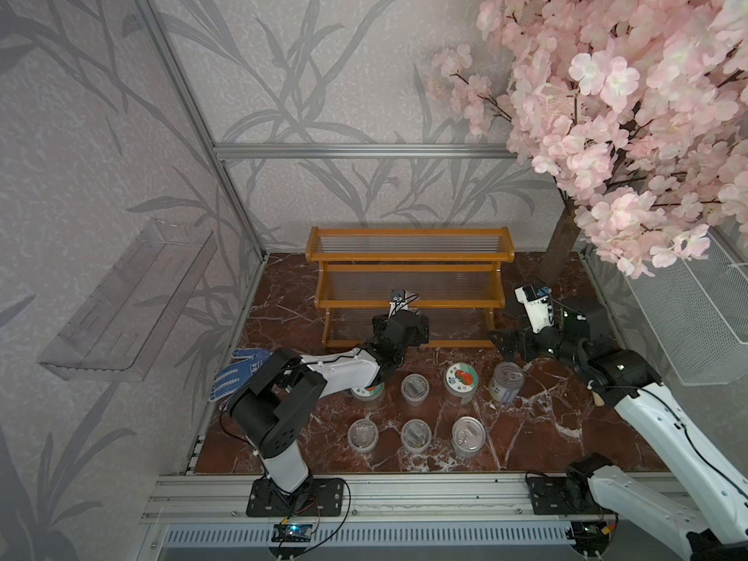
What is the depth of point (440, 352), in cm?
98.2
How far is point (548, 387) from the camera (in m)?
0.917
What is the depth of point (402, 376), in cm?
86.7
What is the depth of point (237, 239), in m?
1.142
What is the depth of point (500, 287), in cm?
90.9
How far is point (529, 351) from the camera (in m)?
0.655
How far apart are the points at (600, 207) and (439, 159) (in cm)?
62.5
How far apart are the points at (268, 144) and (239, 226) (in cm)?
31.7
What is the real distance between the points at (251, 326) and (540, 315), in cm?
82.3
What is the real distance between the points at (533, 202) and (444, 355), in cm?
58.1
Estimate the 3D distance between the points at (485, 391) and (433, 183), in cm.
63.1
